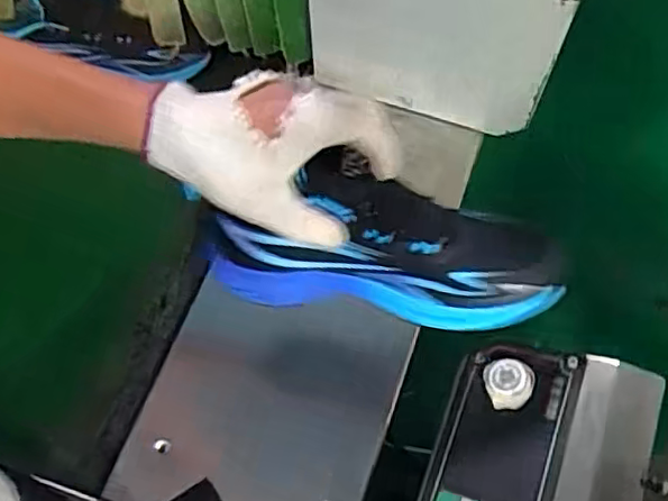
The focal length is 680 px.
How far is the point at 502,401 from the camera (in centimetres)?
53.4

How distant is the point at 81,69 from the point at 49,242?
39.9 centimetres

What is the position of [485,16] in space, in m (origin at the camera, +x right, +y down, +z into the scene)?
(0.155, -0.239, 0.683)

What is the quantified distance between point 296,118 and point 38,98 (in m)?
0.17

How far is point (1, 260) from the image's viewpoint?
78.4 centimetres

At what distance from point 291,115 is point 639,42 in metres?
1.38

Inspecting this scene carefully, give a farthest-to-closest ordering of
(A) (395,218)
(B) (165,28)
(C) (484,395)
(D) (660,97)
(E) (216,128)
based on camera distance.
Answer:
1. (D) (660,97)
2. (B) (165,28)
3. (C) (484,395)
4. (A) (395,218)
5. (E) (216,128)

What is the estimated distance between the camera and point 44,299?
78.1 cm

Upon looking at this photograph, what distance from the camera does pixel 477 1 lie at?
2.209ft

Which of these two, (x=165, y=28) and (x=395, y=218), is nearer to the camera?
(x=395, y=218)

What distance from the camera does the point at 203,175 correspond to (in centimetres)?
45.2

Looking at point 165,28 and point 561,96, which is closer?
point 165,28

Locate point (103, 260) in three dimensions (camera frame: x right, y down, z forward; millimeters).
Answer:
(-265, 11, 797)

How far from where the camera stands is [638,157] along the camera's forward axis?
1.57 m

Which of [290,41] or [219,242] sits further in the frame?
[290,41]

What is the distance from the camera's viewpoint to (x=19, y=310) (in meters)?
0.77

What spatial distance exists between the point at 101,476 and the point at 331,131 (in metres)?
0.46

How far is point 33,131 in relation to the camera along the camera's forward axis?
46.2 cm

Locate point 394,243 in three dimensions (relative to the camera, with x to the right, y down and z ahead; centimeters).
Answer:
(4.3, -0.5, 47.6)

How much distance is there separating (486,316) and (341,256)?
116 millimetres

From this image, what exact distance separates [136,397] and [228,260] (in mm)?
273

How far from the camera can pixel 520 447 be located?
20.42 inches

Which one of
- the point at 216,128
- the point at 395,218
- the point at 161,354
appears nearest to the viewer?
the point at 216,128
